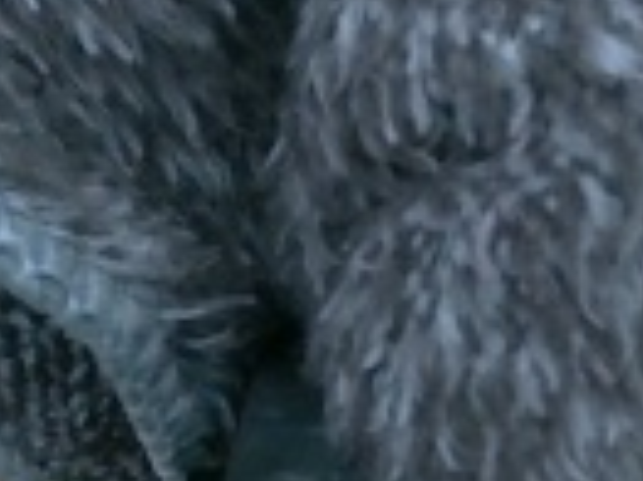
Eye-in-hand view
Looking through the camera, the spot at pixel column 512, row 331 is about 7.5 centimetres away.
The z-distance from the camera to the grey sock at pixel column 552, row 247 is 7.6 centimetres.
Looking through the camera, the spot at pixel column 149, row 395 is about 9.2 centimetres away.
In this image, the depth of the spot at pixel column 360, row 22 is roughly 8.2 centimetres.
